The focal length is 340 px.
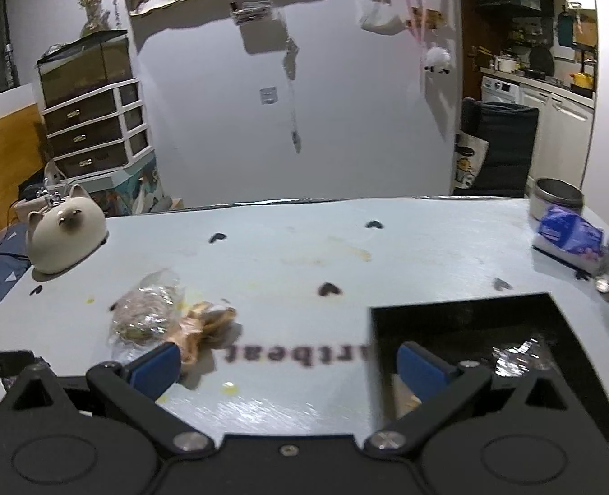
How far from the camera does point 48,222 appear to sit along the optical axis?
18.70 inches

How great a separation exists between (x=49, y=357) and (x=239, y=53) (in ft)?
3.499

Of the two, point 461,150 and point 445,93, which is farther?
point 461,150

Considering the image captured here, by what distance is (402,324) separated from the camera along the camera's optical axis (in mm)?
304

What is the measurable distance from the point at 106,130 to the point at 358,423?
112.4cm

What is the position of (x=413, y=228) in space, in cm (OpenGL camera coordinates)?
(18.0, 3.2, -53.4)

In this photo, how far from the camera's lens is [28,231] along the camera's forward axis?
1.532ft

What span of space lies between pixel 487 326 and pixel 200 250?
1.418 feet

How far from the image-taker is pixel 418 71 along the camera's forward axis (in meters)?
1.007

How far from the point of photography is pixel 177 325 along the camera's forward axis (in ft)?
1.122

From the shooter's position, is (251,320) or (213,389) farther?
(251,320)

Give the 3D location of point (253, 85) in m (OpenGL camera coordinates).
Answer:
(-0.174, 0.573, -1.079)

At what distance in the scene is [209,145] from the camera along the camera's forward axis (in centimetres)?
120.5

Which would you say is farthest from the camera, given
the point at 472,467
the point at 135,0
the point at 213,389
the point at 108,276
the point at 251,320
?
the point at 135,0

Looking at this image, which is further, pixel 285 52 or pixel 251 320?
pixel 285 52

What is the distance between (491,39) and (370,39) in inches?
104.03

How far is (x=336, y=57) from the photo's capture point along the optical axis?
1.009 m

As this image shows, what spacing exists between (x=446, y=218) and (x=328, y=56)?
0.769 m

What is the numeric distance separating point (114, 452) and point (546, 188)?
0.701m

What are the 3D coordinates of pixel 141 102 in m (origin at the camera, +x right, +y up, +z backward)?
(-0.604, 0.553, -1.070)

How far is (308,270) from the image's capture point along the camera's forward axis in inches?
18.35

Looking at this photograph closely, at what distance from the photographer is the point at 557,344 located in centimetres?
25.6

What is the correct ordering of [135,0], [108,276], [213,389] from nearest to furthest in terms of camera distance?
[213,389] < [108,276] < [135,0]
